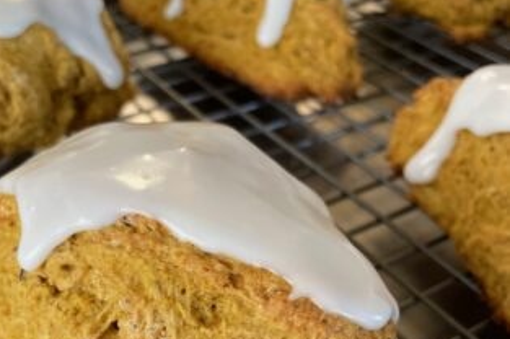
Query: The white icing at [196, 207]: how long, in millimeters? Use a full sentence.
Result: A ruler laid along the white icing at [196, 207] would read about 73 millimeters.
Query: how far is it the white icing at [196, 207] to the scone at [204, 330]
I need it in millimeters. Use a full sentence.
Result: The scone at [204, 330] lies at a distance from the white icing at [196, 207] of about 22 millimeters.
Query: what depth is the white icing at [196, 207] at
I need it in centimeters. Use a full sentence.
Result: The distance between the lens and the white icing at [196, 207] is 23.3 centimeters.
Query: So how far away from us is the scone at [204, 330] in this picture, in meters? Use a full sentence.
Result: The z-distance from the camera to the scone at [204, 330] is 0.228 meters.
